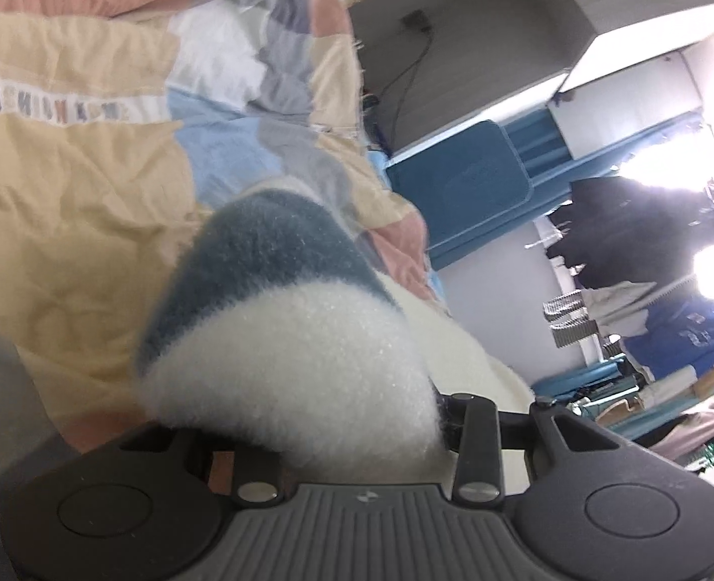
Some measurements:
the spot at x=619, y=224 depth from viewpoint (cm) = 114.5
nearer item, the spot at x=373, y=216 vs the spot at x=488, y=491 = spot at x=488, y=491
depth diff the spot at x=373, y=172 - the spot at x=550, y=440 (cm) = 61.5
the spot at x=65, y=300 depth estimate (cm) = 16.1
